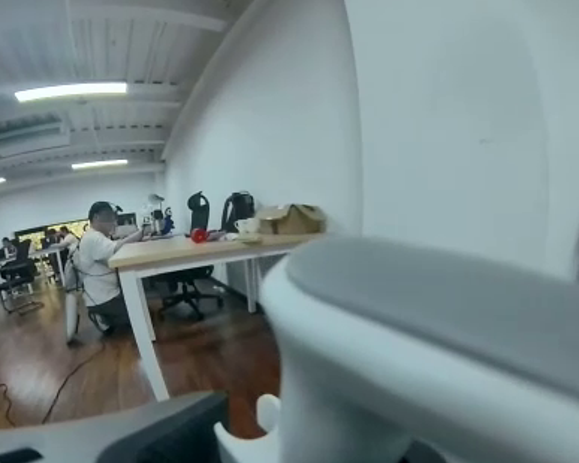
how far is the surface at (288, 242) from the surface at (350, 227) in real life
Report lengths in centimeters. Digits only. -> 33.9
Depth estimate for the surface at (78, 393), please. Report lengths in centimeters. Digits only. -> 72.2
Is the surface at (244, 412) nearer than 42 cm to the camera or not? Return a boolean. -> false
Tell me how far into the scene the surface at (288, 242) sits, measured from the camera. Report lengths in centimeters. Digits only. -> 98.8
